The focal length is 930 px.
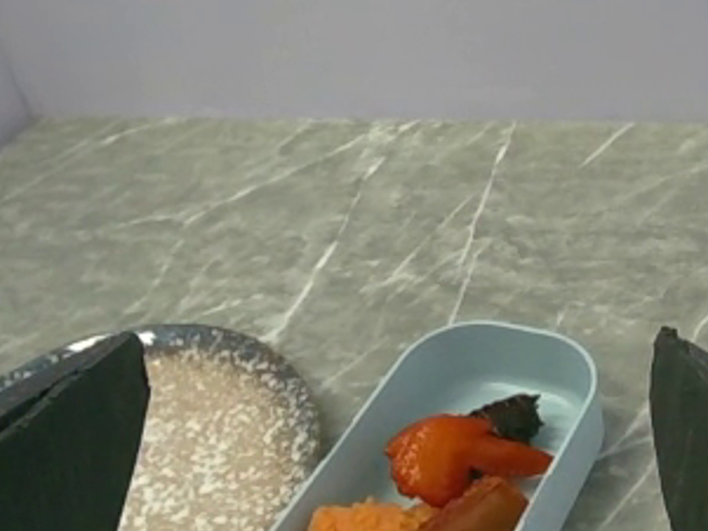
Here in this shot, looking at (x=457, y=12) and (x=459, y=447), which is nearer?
(x=459, y=447)

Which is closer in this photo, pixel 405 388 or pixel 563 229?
pixel 405 388

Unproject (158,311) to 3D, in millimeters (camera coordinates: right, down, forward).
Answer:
(-131, 31, 637)

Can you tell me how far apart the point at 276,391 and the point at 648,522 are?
0.690 ft

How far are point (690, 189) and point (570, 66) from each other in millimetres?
142

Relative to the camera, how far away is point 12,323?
679 mm

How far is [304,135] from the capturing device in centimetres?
79.1

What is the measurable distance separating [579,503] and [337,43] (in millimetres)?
466

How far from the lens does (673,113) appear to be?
64.7 cm

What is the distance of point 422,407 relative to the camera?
1.528 ft

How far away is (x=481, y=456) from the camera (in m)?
0.41

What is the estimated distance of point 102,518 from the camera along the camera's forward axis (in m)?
0.13

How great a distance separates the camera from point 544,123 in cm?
69.7

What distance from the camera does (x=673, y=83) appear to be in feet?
2.08

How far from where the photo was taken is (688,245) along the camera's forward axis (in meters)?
0.54

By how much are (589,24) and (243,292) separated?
0.999 ft

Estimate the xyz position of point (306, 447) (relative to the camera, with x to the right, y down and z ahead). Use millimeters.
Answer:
(-23, 91, 469)

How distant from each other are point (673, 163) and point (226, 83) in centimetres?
42.0

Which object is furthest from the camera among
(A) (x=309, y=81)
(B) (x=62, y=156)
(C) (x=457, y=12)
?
(B) (x=62, y=156)

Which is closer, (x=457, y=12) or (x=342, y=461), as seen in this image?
(x=342, y=461)

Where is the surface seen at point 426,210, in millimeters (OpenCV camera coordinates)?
(51, -39, 645)

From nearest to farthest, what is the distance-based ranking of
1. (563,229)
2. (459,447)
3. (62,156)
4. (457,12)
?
1. (459,447)
2. (563,229)
3. (457,12)
4. (62,156)

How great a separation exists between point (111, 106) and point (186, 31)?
0.510 feet
